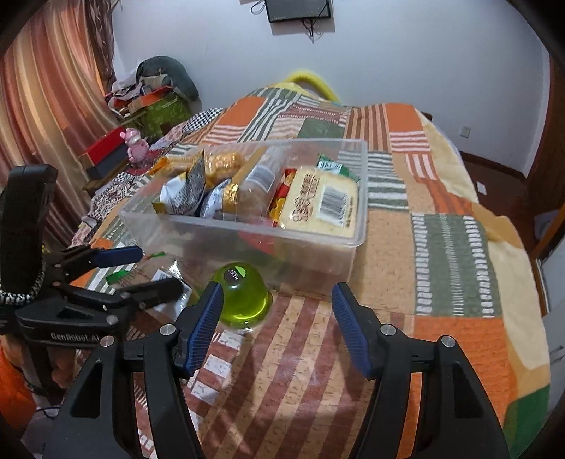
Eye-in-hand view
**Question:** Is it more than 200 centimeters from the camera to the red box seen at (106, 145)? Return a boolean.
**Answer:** False

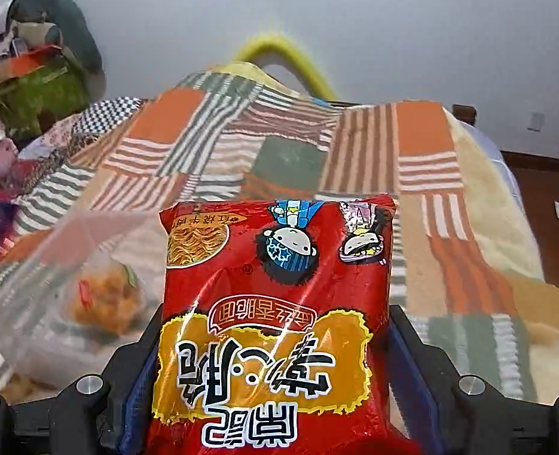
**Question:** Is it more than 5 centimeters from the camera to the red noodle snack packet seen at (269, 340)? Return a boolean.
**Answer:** True

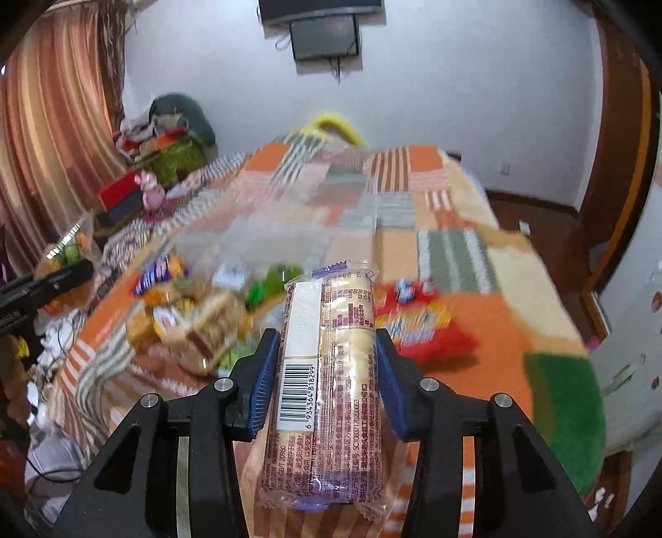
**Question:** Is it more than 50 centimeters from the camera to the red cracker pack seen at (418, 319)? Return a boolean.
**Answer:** False

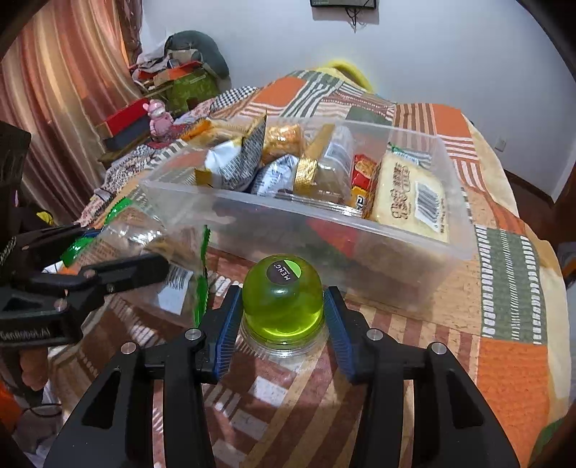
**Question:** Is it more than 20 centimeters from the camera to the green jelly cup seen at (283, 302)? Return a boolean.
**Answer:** False

